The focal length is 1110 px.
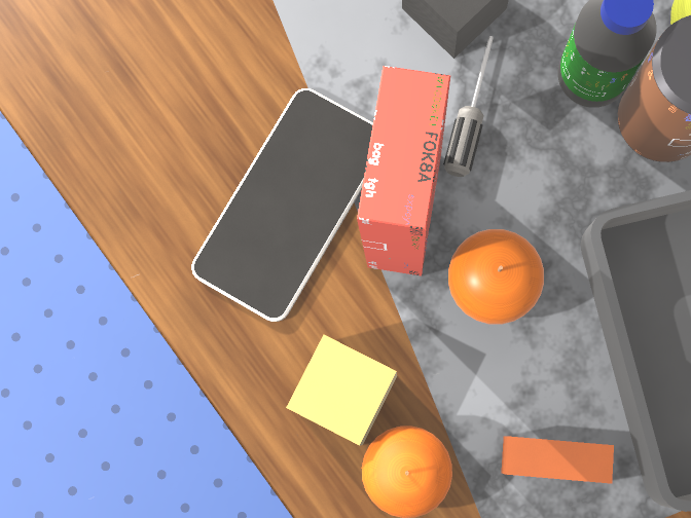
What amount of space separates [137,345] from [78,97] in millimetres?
627

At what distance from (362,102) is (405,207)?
0.215 meters

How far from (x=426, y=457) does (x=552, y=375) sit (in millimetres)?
117

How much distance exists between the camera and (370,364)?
72.5 cm

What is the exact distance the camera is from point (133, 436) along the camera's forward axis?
1.384m

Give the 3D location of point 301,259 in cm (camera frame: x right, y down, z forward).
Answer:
(-3.1, 0.0, 78.4)

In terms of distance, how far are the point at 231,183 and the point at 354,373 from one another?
176 millimetres

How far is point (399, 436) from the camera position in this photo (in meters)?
0.724

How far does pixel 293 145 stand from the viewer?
0.798 meters

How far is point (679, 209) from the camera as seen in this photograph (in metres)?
0.769

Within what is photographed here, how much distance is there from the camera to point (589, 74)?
0.738 m

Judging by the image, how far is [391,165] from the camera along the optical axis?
0.617 m

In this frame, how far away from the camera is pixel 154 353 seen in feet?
4.591

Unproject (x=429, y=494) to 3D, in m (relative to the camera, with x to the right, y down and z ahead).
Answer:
(0.054, 0.152, 0.714)

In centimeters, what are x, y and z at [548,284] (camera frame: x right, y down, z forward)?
(14.3, 1.8, 78.1)

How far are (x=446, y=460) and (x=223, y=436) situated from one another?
27.30 inches

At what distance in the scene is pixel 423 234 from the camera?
2.059 ft
